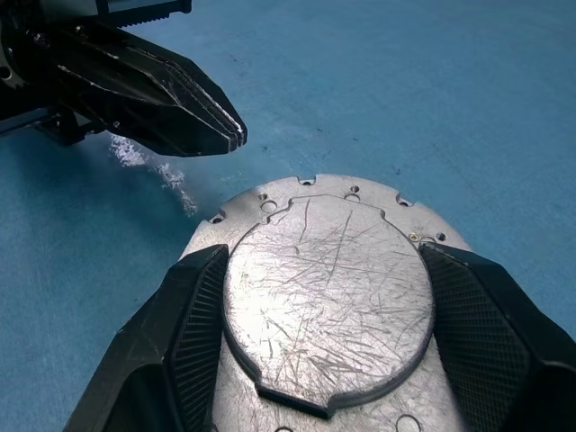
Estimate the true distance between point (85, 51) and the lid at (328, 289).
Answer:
Just about 10.4 cm.
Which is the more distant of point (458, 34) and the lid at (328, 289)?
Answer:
Point (458, 34) is further away.
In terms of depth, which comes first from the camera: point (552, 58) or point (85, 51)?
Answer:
The closer one is point (85, 51).
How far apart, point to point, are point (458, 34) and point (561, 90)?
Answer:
Roughly 8.4 cm in a straight line.
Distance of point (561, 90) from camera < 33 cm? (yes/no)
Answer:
yes
